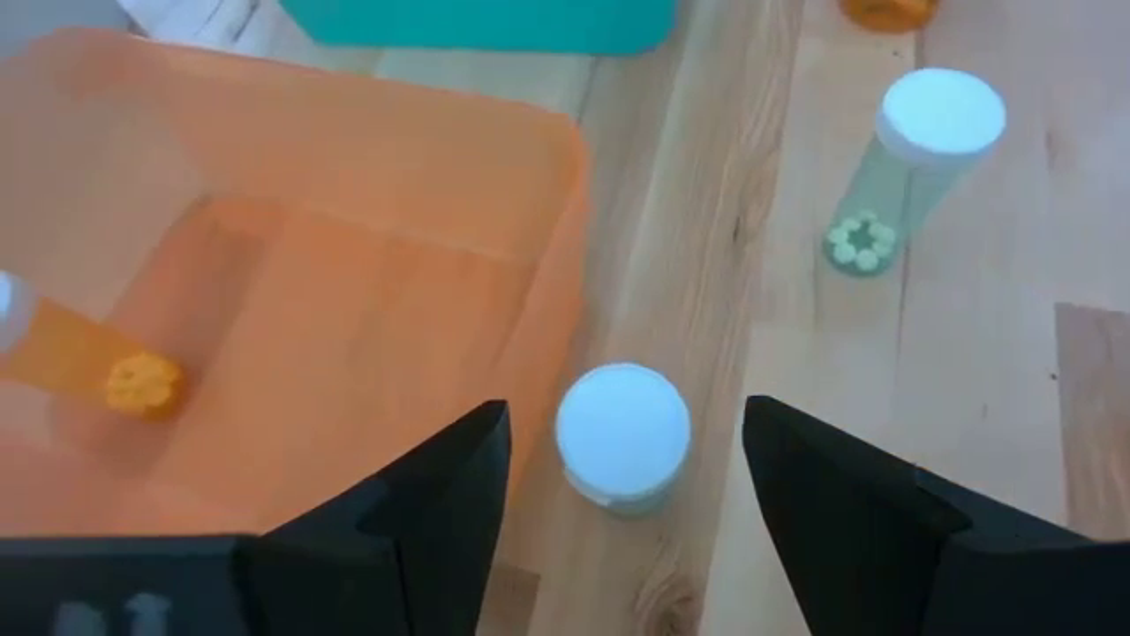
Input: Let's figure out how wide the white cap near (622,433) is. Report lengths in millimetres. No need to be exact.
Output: 26 millimetres
